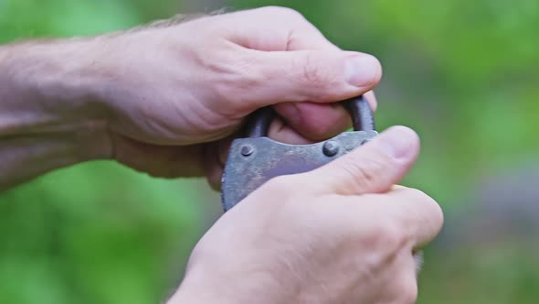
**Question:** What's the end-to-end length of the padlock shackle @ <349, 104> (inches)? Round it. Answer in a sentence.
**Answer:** Measured along its longest side, the padlock shackle @ <349, 104> is about 2 inches.

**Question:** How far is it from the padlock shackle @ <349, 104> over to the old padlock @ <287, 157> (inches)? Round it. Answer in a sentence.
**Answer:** The Euclidean distance from the padlock shackle @ <349, 104> to the old padlock @ <287, 157> measures 2 inches.

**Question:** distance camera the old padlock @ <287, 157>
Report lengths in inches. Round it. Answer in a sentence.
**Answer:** The old padlock @ <287, 157> appears at a camera distance of 21 inches.

